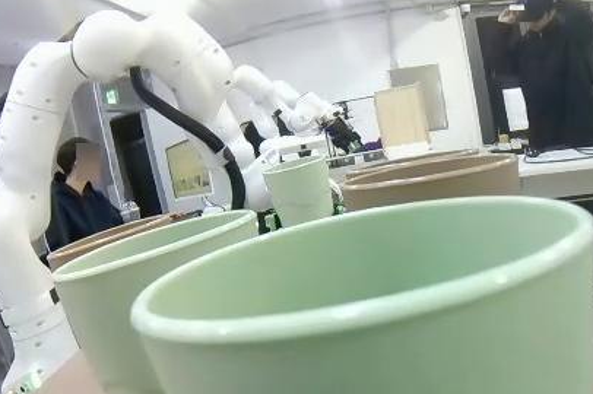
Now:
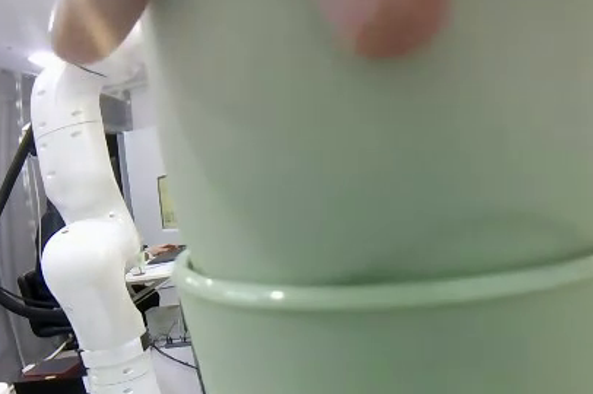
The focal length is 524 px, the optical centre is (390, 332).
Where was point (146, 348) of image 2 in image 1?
[56, 300]
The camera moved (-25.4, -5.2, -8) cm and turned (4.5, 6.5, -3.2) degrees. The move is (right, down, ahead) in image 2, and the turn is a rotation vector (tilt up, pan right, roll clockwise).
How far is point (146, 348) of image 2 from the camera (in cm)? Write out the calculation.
Match in image 1: (56, 300)
Lens distortion: too large to triangulate
Depth by eye ≈ 78.3 cm
